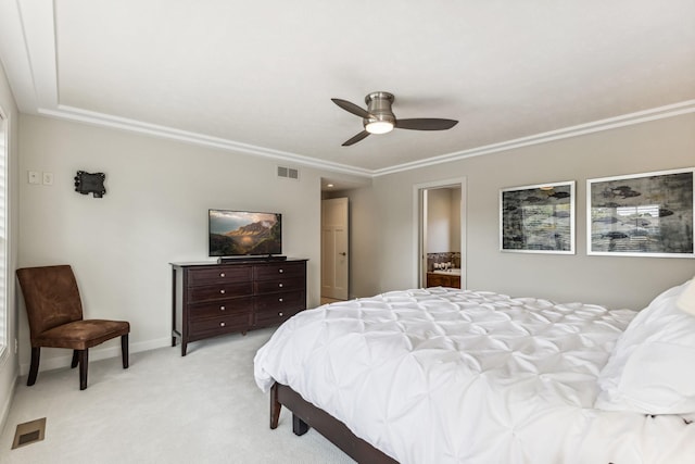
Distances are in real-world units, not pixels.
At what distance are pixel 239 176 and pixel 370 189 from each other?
2.56 m

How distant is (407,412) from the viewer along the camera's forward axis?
141cm

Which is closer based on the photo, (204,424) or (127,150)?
(204,424)

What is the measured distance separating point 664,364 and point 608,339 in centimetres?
81

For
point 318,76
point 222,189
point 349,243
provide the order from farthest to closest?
point 349,243 → point 222,189 → point 318,76

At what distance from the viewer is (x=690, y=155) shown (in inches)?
129

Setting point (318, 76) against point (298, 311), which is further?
point (298, 311)

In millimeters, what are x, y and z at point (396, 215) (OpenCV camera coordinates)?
(844, -278, 5949)

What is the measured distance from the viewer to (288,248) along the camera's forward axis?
17.1ft

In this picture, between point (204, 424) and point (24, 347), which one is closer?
point (204, 424)

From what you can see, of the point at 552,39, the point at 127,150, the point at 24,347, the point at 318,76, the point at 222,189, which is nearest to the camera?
the point at 552,39

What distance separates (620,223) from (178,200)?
490 centimetres

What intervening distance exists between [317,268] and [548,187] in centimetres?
339

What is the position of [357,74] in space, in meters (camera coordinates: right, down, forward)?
(0.08, -1.18, 2.62)

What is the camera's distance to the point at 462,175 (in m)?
5.04

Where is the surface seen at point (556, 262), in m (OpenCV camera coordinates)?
(2.46, 0.36, 4.11)

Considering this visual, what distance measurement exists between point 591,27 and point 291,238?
4.14m

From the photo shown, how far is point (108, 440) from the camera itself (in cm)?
219

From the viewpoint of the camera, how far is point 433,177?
539cm

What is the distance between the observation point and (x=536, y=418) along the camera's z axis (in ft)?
3.70

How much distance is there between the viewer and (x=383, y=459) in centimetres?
155

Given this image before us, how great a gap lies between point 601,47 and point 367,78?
5.07 feet

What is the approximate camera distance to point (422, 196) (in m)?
5.64
